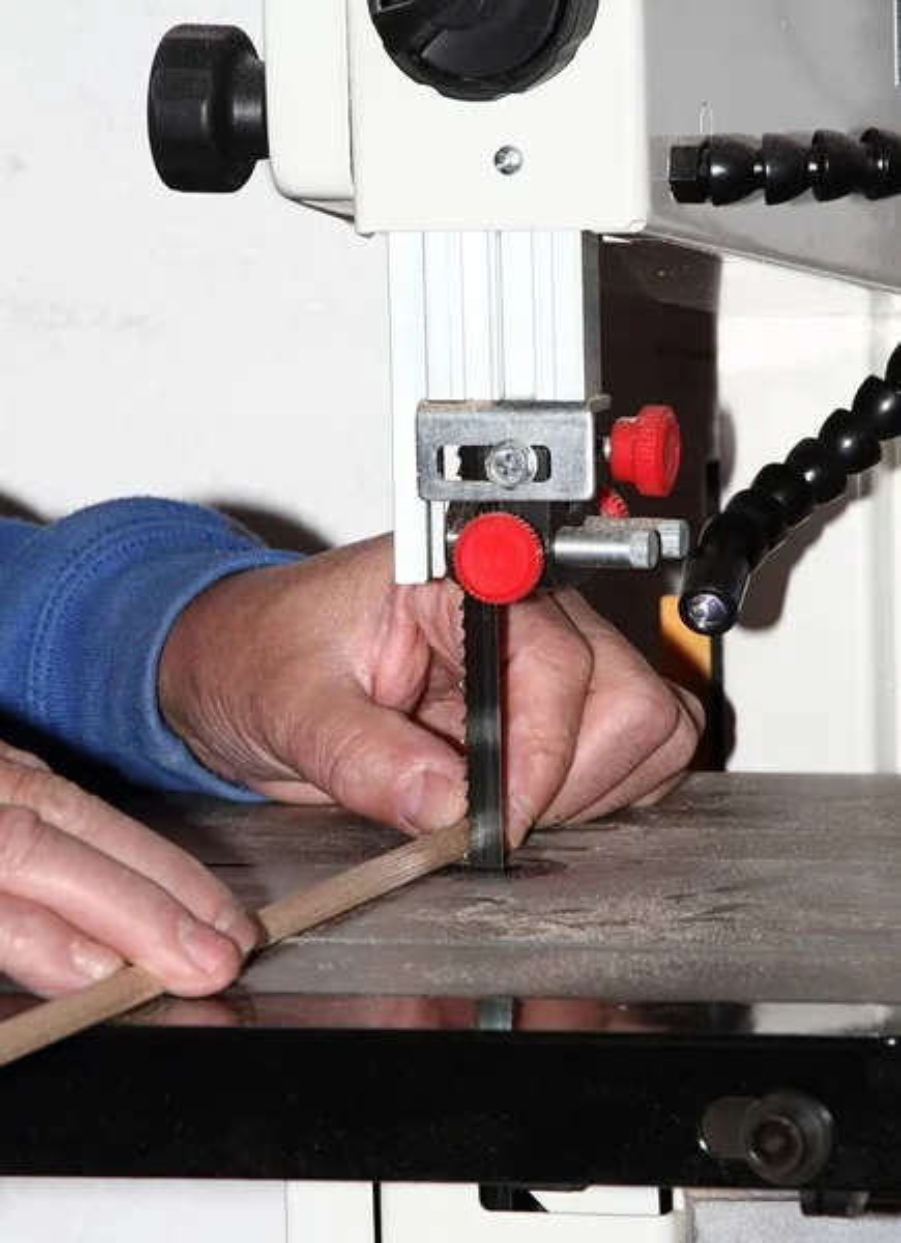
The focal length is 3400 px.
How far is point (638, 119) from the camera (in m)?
0.788
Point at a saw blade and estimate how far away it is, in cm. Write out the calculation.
Location: (483, 734)
Edges: (479, 601), (487, 869)
Size in pixels = sqrt((487 - 479)^2 + (869 - 601)^2) = 268 px
Real size ≈ 7.0 cm
Depth = focal length * real size / size in pixels = 3400 * 7.0 / 268 = 88.8 cm
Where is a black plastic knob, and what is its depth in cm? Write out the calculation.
Location: (208, 110)
Edges: (206, 25), (208, 193)
Size in pixels = sqrt((208 - 206)^2 + (193 - 25)^2) = 168 px
Real size ≈ 4.2 cm
Depth = focal length * real size / size in pixels = 3400 * 4.2 / 168 = 85.0 cm
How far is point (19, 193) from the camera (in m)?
1.309
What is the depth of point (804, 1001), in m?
0.763
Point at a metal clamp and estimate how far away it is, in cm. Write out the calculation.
Location: (514, 450)
Edges: (417, 450), (597, 450)
Size in pixels = 597 - 417 = 180 px
Real size ≈ 4.3 cm
Depth = focal length * real size / size in pixels = 3400 * 4.3 / 180 = 81.2 cm
